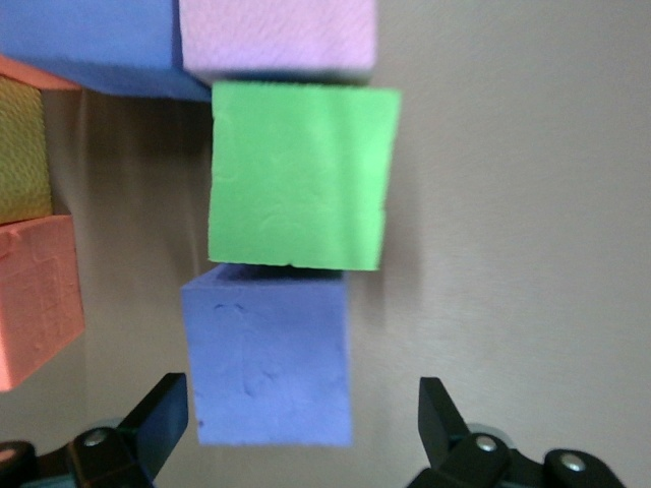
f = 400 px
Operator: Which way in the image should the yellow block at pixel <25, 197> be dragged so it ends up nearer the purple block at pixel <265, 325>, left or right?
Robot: right
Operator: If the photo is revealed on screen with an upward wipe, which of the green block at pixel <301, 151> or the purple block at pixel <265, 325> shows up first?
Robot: the purple block
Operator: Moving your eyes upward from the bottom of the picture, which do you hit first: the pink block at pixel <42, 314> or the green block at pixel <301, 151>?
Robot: the pink block
